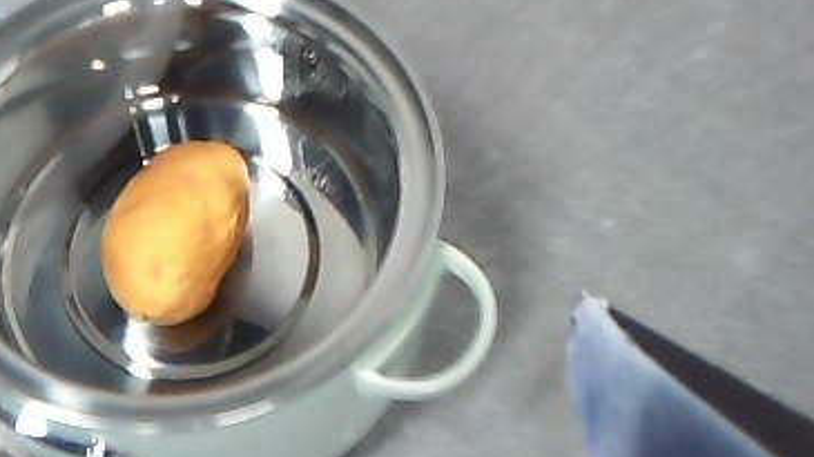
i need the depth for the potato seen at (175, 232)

Roughly 46.0 centimeters.

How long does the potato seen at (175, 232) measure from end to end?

Somewhere around 9.3 centimeters.

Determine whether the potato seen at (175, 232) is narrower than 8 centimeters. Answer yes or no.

Yes

